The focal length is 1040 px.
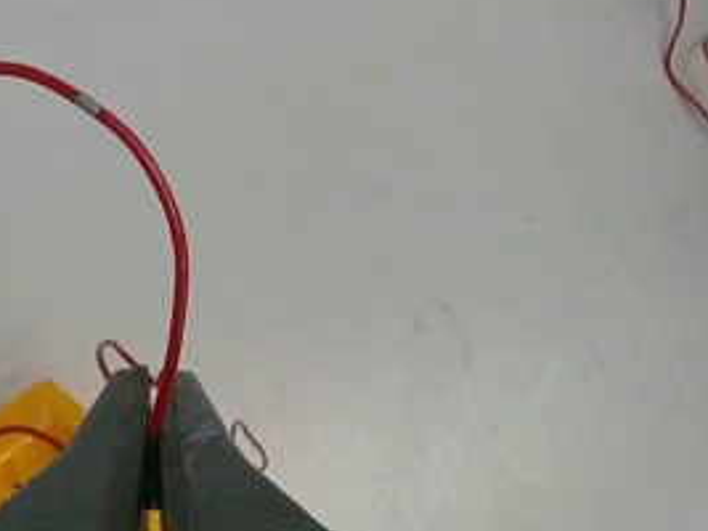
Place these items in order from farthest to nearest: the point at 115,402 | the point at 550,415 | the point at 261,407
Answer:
1. the point at 550,415
2. the point at 261,407
3. the point at 115,402

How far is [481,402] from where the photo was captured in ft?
1.706

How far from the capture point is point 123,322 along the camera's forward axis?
1.583ft

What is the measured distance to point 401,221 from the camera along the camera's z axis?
21.11 inches

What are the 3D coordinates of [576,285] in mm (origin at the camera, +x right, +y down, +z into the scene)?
(109, 10, 552)

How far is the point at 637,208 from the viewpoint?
0.574 m

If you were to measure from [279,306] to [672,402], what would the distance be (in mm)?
201

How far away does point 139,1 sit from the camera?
53.3 centimetres

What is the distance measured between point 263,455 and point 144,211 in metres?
0.131

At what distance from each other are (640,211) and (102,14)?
29.8cm

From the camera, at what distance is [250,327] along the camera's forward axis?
49.9cm

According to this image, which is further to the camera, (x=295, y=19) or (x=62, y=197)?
(x=295, y=19)

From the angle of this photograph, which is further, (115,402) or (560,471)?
(560,471)

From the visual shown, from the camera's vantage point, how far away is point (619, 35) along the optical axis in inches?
23.76

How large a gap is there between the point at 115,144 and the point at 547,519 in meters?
0.274

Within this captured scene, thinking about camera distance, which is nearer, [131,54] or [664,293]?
[131,54]

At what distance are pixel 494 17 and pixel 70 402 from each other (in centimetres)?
31.5

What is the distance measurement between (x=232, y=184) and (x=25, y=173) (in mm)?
102

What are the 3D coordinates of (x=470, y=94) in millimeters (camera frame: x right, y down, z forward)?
(59, -90, 568)

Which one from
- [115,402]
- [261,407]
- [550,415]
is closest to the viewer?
[115,402]

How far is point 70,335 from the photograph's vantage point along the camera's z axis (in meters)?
0.474

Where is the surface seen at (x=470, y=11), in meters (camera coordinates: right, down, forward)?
(0.061, -0.137, 0.583)

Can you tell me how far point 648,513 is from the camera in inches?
20.76
